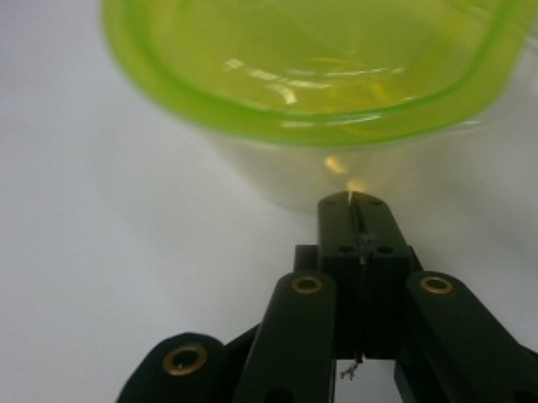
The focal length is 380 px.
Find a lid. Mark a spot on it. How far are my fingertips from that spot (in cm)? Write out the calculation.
Where the fingertips would meet: pixel (341, 230), depth ~ 11.2 cm
Lid: pixel (323, 73), depth ~ 15.5 cm
Forward = object depth - fingertip depth = 15.5 - 11.2 = 4.3 cm
Right of the fingertips ~ -0.4 cm
Down from the fingertips ~ -6.2 cm
Distance = sqrt(forward**2 + right**2 + down**2) = sqrt(4.3**2 + (-0.4)**2 + (-6.2)**2) = 7.6 cm
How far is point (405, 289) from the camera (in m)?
0.07
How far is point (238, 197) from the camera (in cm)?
13.6
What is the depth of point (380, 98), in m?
0.14
